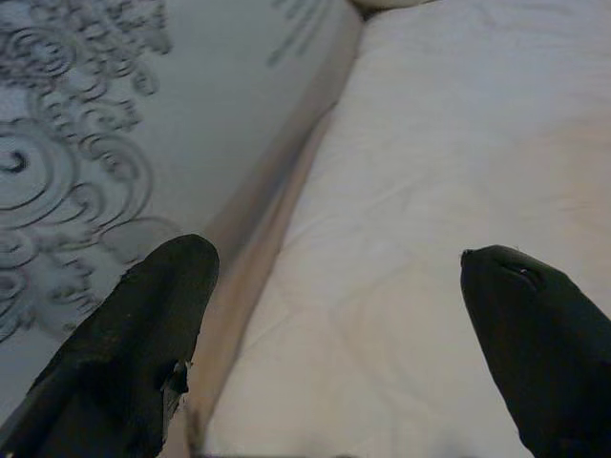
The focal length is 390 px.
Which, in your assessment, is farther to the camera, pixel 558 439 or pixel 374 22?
pixel 374 22

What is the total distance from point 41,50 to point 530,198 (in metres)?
0.409

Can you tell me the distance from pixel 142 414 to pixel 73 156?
23.6 cm

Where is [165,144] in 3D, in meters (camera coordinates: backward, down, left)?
(-0.311, -0.070, 0.116)

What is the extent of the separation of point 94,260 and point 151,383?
222 millimetres

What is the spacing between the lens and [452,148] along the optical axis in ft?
1.501

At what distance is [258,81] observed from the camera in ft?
1.410

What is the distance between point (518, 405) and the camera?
0.076m

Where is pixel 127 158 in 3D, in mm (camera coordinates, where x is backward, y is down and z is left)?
(-281, -53, 133)

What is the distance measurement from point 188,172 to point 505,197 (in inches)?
11.75

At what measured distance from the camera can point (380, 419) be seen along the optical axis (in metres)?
0.261

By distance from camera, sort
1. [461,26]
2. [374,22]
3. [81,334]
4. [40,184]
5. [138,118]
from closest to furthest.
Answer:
[81,334] < [40,184] < [138,118] < [461,26] < [374,22]

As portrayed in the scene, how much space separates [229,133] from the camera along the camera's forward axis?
378mm

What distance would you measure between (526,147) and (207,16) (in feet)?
1.186

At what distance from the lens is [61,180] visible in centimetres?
24.2

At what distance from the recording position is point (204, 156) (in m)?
0.347

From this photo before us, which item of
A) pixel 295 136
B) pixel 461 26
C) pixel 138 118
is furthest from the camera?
pixel 461 26

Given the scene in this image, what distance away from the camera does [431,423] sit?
250mm

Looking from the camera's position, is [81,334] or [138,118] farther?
[138,118]

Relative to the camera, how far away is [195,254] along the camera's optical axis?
9.1 centimetres

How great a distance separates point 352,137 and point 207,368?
14.15 inches

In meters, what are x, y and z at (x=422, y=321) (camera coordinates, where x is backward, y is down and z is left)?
(-0.304, 0.070, -0.089)

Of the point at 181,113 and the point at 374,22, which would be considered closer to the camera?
the point at 181,113
